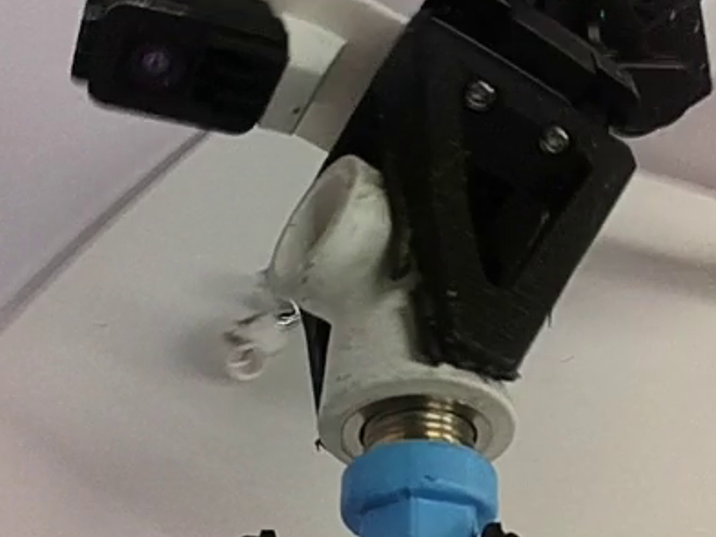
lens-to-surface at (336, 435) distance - 11.1cm
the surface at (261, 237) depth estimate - 64.1cm
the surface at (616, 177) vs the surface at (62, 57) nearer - the surface at (616, 177)
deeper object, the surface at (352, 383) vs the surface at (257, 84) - the surface at (257, 84)
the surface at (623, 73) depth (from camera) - 14.9cm
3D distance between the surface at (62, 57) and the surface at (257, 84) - 54.1cm
